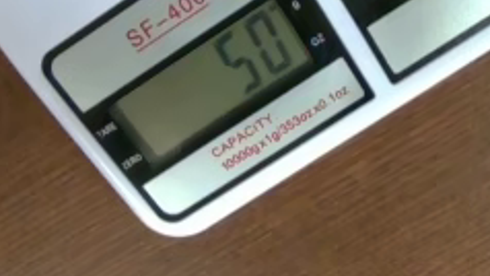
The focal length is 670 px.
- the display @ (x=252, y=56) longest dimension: 5.0 cm
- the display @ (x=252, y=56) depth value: 17.5 cm
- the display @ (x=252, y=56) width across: 1.9 cm
